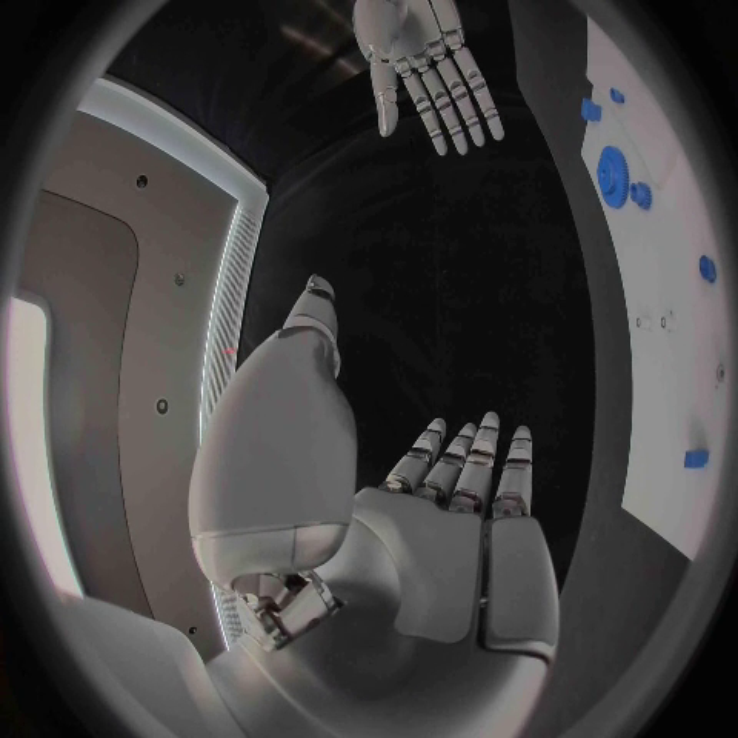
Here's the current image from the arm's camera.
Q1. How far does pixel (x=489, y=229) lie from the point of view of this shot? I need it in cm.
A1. Roughly 50.3 cm.

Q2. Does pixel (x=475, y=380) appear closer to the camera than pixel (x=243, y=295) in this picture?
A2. Yes.

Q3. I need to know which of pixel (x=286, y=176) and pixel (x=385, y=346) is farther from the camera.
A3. Pixel (x=286, y=176).

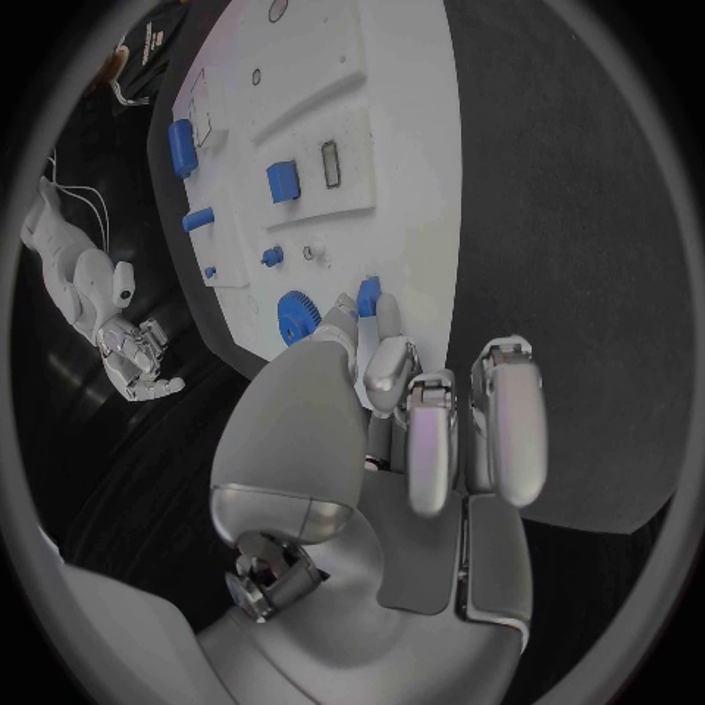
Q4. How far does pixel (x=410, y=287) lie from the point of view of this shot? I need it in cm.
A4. Roughly 12.3 cm.

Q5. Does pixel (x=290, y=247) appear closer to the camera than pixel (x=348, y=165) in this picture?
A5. No.

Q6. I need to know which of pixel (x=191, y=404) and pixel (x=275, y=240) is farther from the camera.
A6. Pixel (x=191, y=404).

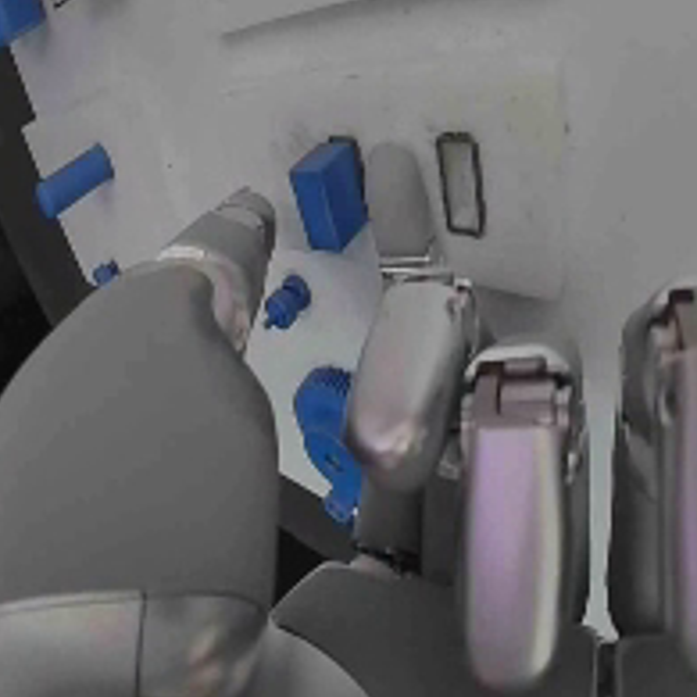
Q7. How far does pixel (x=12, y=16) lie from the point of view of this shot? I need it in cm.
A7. Roughly 17.5 cm.

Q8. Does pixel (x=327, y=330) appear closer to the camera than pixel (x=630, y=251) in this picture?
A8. No.

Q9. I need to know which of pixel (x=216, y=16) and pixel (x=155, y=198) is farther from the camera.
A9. Pixel (x=155, y=198).

